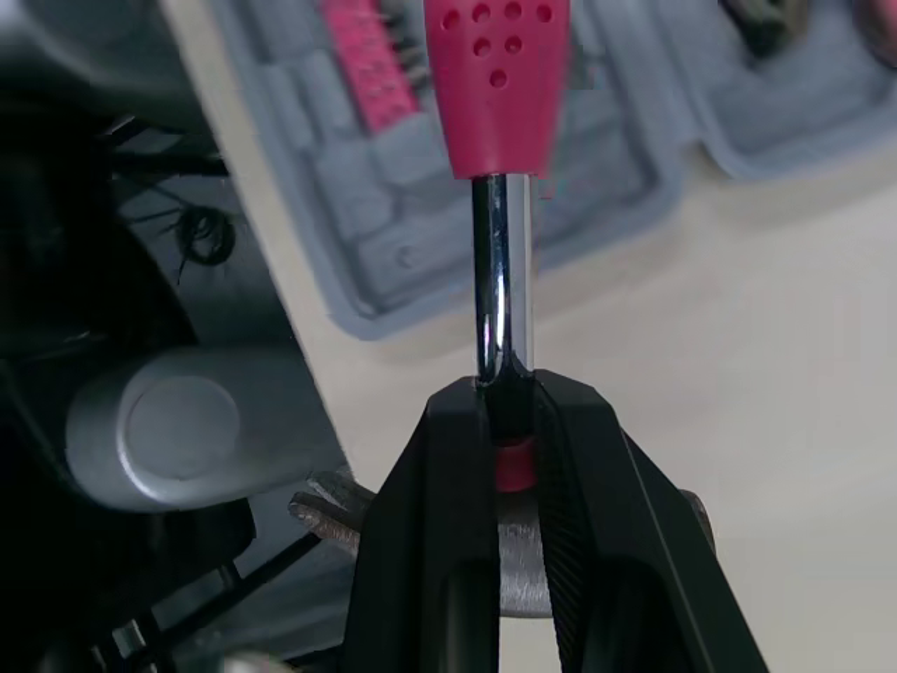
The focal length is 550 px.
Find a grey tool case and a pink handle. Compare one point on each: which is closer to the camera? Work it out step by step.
Grey tool case: at (379, 204), depth ≈ 18.6 cm
Pink handle: at (499, 52), depth ≈ 8.0 cm
Compare the depths: 8.0 < 18.6
Answer: pink handle
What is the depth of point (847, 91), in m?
0.157
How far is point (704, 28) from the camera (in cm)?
15.9
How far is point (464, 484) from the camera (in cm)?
6.5
